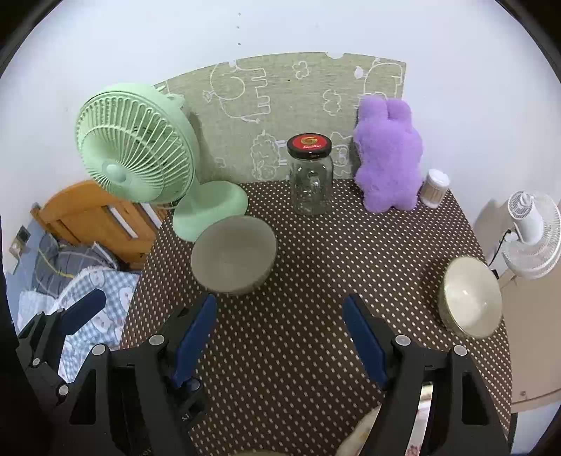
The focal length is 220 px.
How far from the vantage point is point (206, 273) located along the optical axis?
0.286 m

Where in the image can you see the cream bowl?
[470,296]

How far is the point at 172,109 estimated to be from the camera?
0.188 m

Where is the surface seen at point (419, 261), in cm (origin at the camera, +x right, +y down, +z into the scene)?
(24.1, 3.8, 31.3)

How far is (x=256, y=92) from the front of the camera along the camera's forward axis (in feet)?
1.078

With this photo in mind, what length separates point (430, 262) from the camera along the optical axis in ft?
1.016

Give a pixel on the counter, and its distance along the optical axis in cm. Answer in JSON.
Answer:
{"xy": [316, 351], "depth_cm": 25.8}

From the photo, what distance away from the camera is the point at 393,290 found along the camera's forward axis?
0.964 feet

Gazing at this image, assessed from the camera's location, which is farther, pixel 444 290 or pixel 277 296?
pixel 277 296

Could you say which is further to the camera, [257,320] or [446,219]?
[446,219]

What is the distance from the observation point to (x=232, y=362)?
10.17 inches

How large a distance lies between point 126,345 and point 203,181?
15.97 inches

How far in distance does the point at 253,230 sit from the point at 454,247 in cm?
37.9

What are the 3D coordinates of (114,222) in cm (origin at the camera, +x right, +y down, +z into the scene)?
(-57.8, -6.0, 60.1)

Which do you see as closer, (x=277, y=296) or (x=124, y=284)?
(x=277, y=296)

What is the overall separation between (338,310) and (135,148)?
337 mm

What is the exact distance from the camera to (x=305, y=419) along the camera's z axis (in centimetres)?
20.0

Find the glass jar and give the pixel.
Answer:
[310, 179]

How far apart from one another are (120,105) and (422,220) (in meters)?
0.520

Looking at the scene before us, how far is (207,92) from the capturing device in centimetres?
32.5
